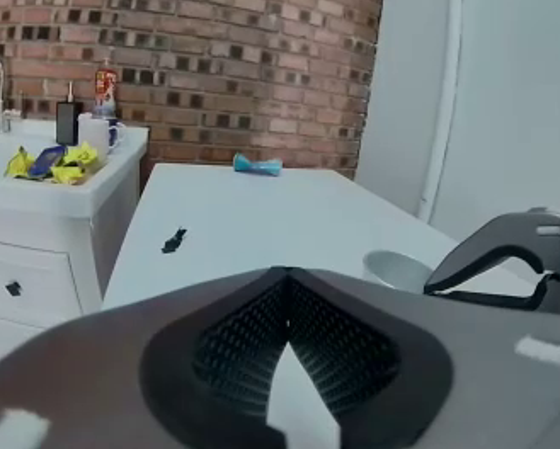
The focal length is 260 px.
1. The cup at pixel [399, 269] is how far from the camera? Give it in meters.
0.259 m
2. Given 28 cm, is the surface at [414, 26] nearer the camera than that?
nope
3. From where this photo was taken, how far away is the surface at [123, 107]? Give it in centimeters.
69.8 cm
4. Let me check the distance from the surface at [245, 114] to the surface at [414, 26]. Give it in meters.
0.681 m
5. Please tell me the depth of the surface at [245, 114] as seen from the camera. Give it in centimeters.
82.6 cm
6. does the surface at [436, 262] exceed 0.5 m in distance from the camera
nope
